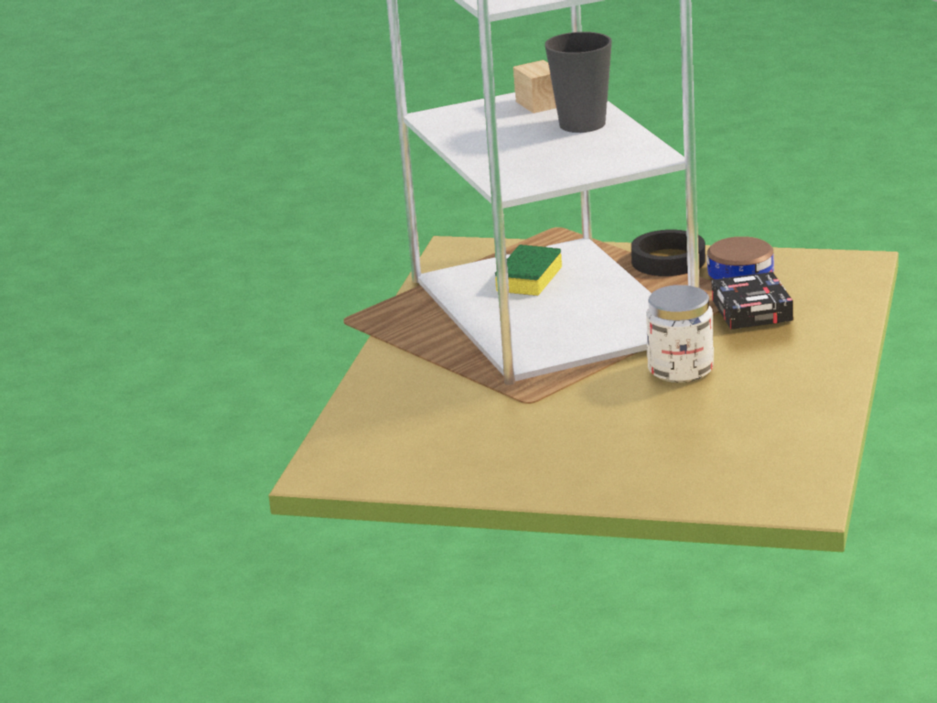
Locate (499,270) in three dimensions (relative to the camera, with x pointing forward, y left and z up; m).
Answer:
(2.621, -0.035, 0.093)

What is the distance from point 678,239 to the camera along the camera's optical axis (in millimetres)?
2995

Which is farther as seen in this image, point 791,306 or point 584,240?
point 584,240

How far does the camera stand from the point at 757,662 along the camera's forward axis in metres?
3.54

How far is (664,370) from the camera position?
8.722ft

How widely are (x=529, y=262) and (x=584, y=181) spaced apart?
29.9 cm

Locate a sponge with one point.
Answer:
(532, 268)

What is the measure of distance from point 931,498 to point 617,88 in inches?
87.48

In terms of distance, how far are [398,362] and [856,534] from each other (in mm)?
1351

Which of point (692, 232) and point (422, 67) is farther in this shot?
point (422, 67)

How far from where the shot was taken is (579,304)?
285.3 centimetres

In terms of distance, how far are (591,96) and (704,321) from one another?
319 millimetres

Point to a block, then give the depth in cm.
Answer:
(533,87), 282.7 cm

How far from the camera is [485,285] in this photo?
2.92 meters

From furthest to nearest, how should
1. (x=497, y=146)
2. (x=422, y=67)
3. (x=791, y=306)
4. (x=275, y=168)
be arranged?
(x=422, y=67) > (x=275, y=168) > (x=791, y=306) > (x=497, y=146)

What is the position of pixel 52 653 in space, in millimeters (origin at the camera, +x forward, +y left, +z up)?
(3703, 677, -491)

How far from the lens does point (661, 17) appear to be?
6.41 meters

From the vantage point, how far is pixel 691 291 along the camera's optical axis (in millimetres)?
2663

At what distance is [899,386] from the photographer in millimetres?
4321
